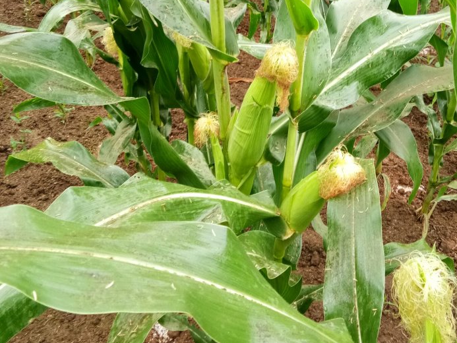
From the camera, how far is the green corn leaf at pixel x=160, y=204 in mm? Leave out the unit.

799

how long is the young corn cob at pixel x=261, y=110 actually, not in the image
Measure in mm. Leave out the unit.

217

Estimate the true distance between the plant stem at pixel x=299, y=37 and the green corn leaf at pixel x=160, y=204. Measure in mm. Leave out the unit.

291

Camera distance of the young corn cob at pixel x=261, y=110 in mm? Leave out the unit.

895

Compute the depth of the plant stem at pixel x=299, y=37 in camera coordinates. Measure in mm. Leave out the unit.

848

